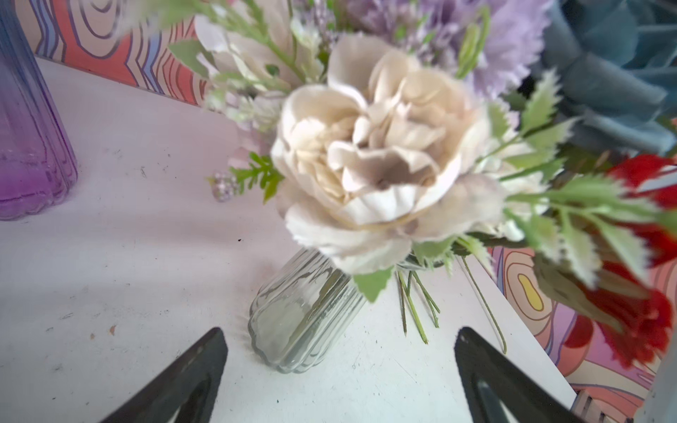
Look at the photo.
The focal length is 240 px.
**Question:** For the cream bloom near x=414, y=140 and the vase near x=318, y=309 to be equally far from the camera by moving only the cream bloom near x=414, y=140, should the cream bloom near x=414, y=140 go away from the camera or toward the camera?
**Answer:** away from the camera

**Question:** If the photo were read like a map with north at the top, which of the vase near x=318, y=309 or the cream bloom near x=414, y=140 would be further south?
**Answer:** the vase

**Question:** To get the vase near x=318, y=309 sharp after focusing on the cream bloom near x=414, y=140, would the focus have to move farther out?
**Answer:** yes

